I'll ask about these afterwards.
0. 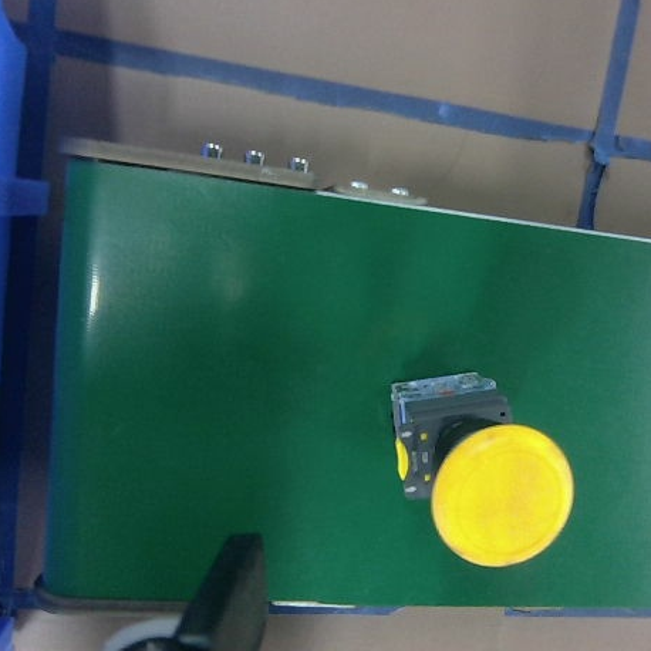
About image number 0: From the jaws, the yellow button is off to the right as seen in the photo.
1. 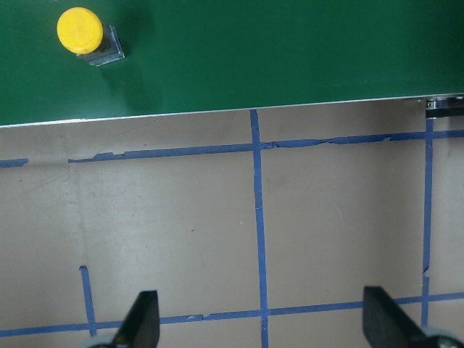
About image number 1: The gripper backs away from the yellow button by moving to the right.
